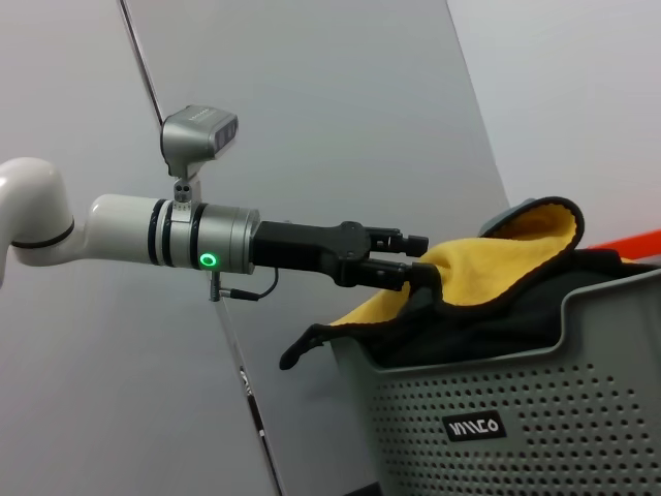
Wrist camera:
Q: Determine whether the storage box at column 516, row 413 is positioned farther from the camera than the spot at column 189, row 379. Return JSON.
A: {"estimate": false}
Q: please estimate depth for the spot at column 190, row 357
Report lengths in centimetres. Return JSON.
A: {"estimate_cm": 65.3}
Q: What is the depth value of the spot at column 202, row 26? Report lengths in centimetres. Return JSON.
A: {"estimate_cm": 67.3}
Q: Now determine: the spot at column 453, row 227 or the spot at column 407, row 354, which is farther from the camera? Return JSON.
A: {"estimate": "spot at column 453, row 227"}
